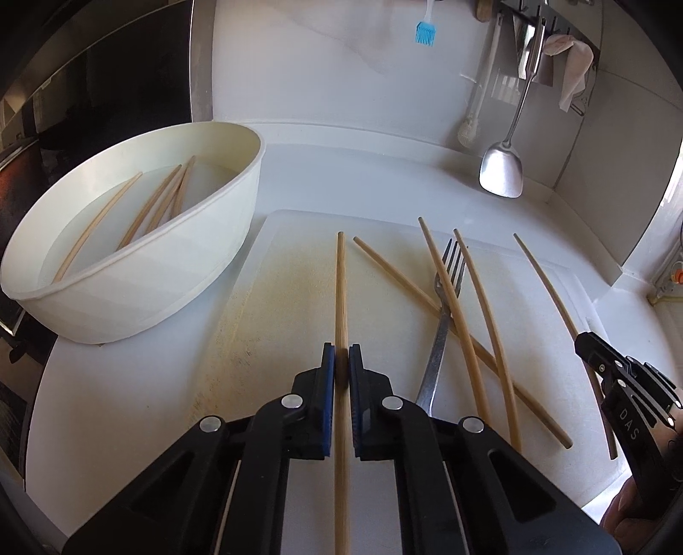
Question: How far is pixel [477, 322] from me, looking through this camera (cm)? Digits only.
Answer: 17

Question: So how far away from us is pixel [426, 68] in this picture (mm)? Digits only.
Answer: 305

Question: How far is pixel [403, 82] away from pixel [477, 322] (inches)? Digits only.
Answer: 16

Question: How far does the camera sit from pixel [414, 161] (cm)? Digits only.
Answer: 42

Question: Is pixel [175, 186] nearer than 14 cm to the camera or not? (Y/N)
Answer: N

